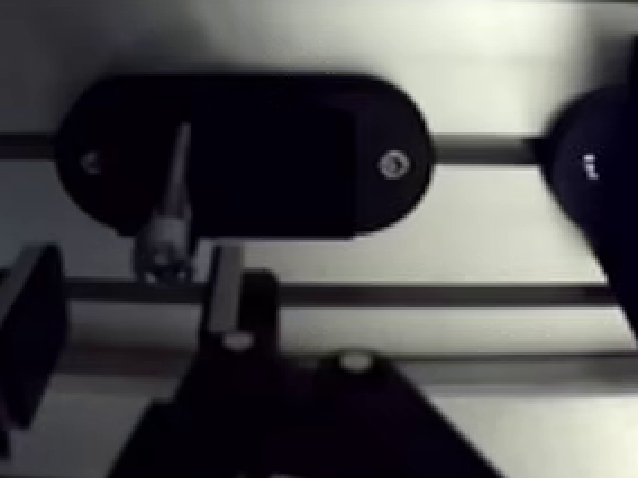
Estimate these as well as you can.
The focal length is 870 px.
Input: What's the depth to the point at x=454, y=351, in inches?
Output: 11
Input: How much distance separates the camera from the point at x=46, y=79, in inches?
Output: 9
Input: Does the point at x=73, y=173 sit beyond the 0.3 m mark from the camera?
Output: nope
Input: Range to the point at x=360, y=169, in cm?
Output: 23
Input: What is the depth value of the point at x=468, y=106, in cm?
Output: 23
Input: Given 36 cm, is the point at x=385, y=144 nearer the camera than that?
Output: yep
